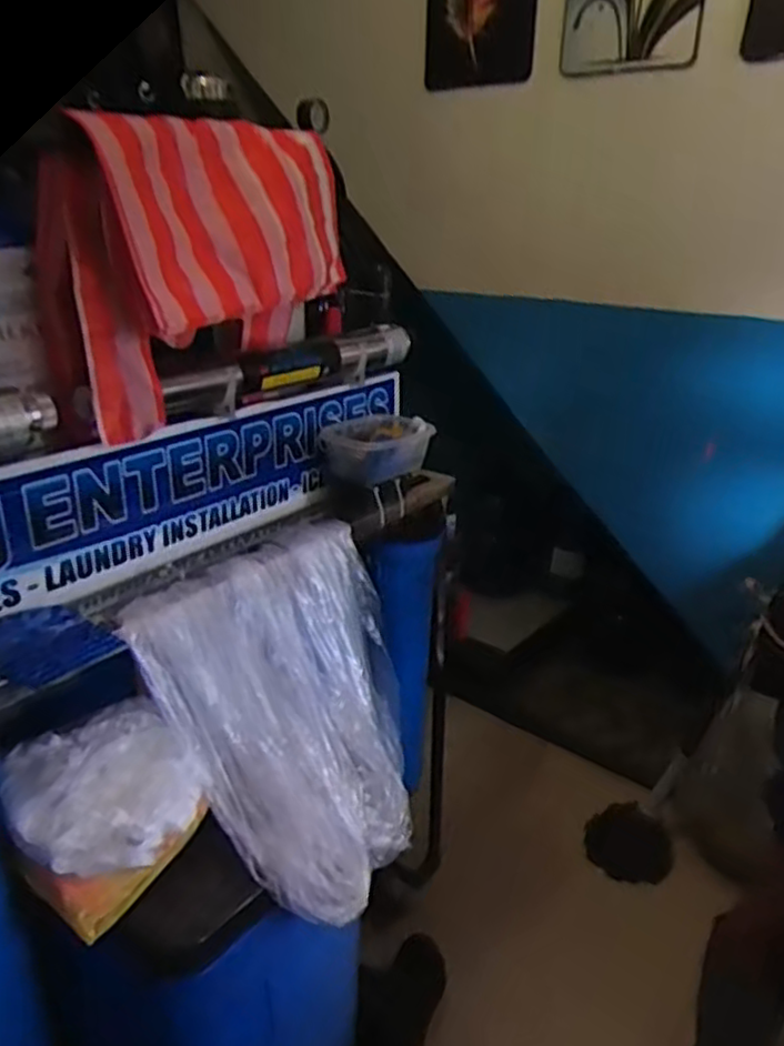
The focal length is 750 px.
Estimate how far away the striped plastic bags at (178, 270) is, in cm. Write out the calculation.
Edges: (126, 113), (126, 444)
True size ≈ 37.7 cm
Size in the image = 444 − 113 = 331 px
Depth = focal length × true size / size in the image = 750 × 37.7 / 331 = 85.4 cm
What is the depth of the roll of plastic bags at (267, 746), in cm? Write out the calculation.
Edges: (208, 570), (364, 910)
True size ≈ 44.7 cm
Size in the image = √((364 − 208)² + (910 − 570)²) = 374 px
Depth = focal length × true size / size in the image = 750 × 44.7 / 374 = 89.6 cm
